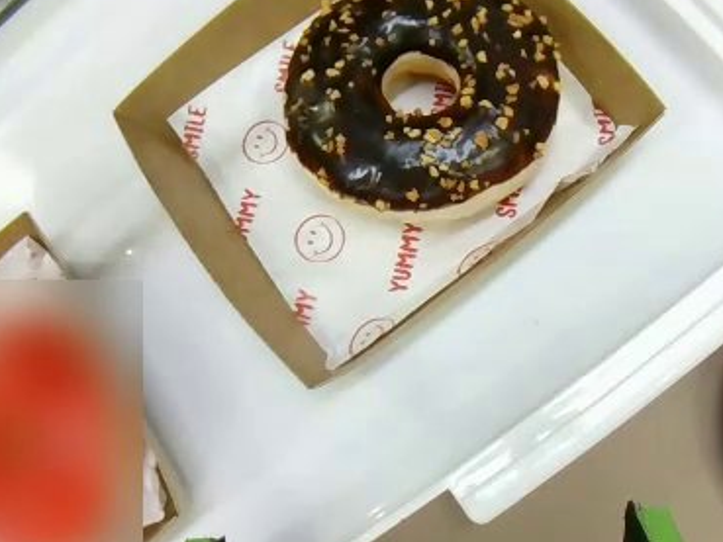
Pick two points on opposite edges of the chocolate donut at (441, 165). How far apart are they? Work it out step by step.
Actual size ≈ 8.8 cm
Opposite edges: (286, 80), (557, 109)
Apparent size = √((557 - 286)² + (109 - 80)²) = 273 px
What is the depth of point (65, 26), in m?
0.290
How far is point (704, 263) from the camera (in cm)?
21.6
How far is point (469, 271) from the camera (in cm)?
22.6
